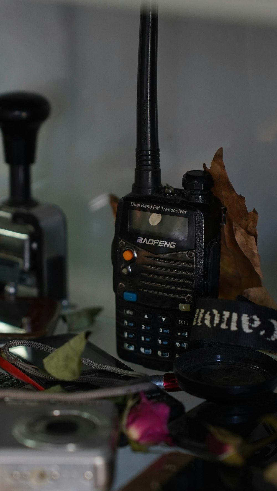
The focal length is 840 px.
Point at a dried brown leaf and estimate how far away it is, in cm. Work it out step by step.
Pixel: (230, 247)
Edges: (221, 148), (242, 294)
Apparent size = sqrt((242 - 221)^2 + (294 - 148)^2) = 148 px
Physical size: about 9.8 cm
Depth = focal length * physical size / apparent size = 840 * 9.8 / 148 = 55.6 cm
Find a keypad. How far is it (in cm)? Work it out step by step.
Pixel: (152, 331)
Edges: (119, 321), (188, 342)
Apparent size = sqrt((188 - 119)^2 + (342 - 321)^2) = 72 px
Physical size: about 4.8 cm
Depth = focal length * physical size / apparent size = 840 * 4.8 / 72 = 56.0 cm
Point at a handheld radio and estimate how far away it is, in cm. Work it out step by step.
Pixel: (162, 237)
Edges: (150, 2), (162, 367)
Apparent size = sqrt((162 - 150)^2 + (367 - 2)^2) = 365 px
Physical size: about 23.9 cm
Depth = focal length * physical size / apparent size = 840 * 23.9 / 365 = 55.0 cm
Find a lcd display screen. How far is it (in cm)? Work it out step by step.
Pixel: (158, 225)
Edges: (128, 219), (187, 230)
Apparent size = sqrt((187 - 128)^2 + (230 - 219)^2) = 60 px
Physical size: about 3.9 cm
Depth = focal length * physical size / apparent size = 840 * 3.9 / 60 = 54.6 cm
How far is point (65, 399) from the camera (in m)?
0.456
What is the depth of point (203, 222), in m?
0.526
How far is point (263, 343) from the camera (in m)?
0.481
